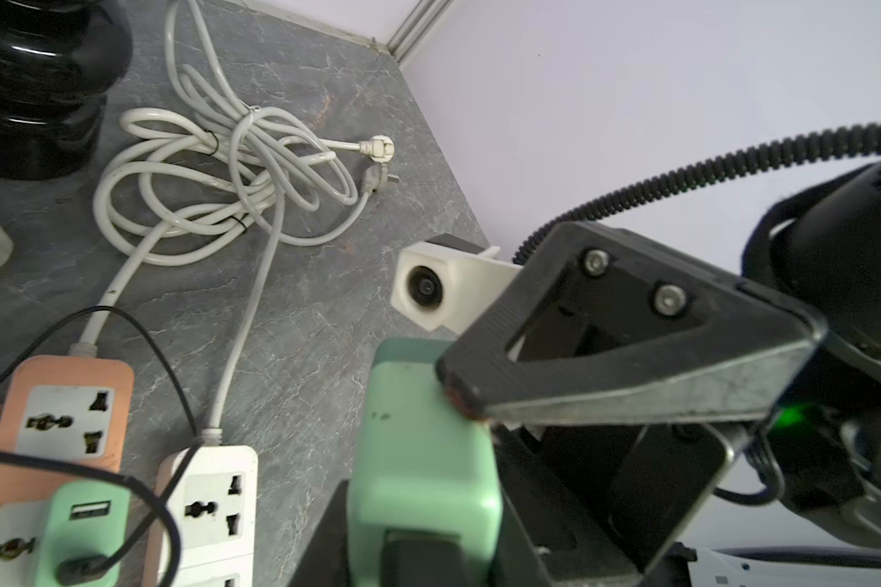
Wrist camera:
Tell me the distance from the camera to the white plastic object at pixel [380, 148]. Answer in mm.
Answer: I'd say 475 mm.
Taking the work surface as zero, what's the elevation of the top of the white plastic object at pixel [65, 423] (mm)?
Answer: Its top is 30 mm up.
